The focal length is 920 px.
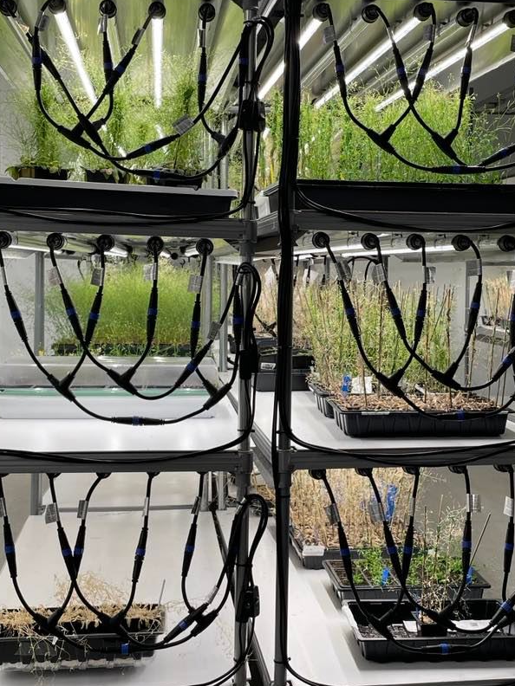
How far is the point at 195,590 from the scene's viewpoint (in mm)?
2701

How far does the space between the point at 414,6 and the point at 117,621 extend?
1619 mm

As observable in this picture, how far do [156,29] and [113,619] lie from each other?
149cm

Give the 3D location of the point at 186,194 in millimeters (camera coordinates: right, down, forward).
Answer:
(-163, -346, 2109)

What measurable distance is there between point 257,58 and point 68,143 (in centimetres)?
58

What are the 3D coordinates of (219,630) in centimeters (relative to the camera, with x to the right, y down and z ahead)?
(-10, 76, 249)

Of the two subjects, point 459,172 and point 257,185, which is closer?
point 459,172

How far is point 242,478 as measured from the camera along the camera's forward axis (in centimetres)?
218

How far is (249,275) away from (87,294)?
1226 millimetres

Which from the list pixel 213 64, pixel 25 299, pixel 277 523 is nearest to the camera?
pixel 277 523

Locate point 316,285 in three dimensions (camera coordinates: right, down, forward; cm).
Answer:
(22, -22, 338)

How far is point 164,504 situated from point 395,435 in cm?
162

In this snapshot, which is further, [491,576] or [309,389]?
[491,576]

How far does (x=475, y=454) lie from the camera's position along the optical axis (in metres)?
2.17

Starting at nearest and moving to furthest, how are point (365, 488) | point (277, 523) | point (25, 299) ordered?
point (277, 523)
point (365, 488)
point (25, 299)

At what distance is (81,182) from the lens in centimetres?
210

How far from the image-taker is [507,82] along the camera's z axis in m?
7.14

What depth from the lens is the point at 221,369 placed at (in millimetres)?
3692

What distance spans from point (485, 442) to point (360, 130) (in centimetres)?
86

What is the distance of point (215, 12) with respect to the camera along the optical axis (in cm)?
223

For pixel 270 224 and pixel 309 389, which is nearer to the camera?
pixel 270 224

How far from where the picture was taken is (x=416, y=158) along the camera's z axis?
7.71 feet

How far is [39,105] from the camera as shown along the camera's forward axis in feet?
7.40
